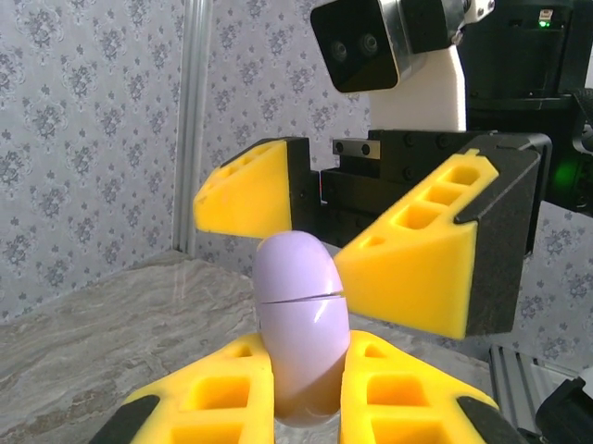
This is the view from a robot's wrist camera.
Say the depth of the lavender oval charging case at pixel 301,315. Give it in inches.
Close to 3.0 in.
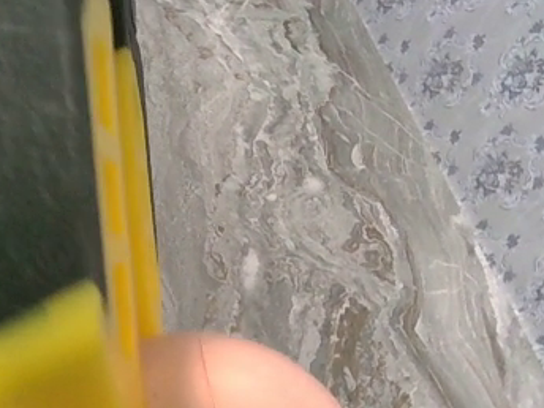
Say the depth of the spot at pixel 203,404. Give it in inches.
Close to 2.9 in.
